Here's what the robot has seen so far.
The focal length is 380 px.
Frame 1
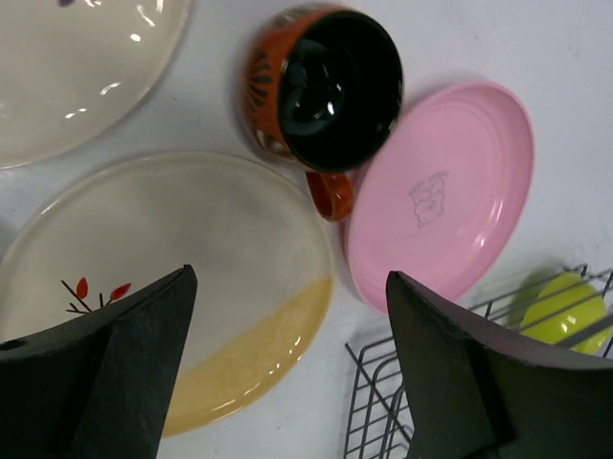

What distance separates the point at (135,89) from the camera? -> 7.1 inches
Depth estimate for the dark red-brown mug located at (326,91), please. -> 8.3 inches
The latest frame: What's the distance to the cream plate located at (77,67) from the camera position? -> 6.6 inches
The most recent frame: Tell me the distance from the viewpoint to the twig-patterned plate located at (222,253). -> 9.5 inches
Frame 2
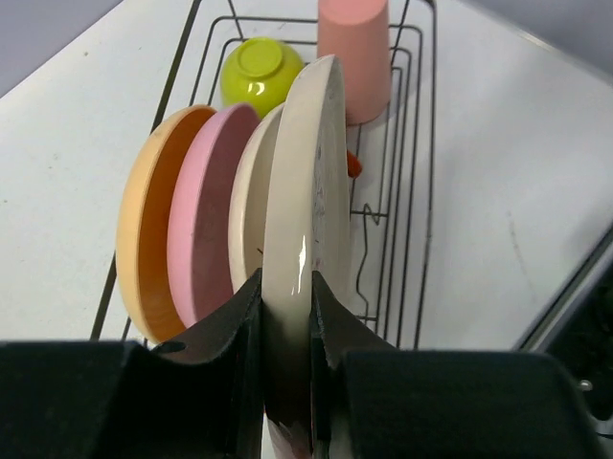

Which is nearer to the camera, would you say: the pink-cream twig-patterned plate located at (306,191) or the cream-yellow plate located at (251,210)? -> the pink-cream twig-patterned plate
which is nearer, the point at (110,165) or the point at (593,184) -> the point at (593,184)
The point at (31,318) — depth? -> 16.6 inches
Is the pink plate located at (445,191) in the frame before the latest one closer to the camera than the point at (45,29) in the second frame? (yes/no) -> yes
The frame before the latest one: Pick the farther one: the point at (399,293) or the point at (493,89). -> the point at (493,89)
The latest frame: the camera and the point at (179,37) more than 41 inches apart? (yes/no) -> no
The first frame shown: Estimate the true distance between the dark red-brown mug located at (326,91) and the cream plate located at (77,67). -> 4.8 inches
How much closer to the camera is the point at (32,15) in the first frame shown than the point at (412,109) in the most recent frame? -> 11.9 inches
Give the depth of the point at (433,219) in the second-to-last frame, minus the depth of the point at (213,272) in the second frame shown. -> 3.7 inches
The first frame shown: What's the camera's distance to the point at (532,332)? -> 17.2 inches
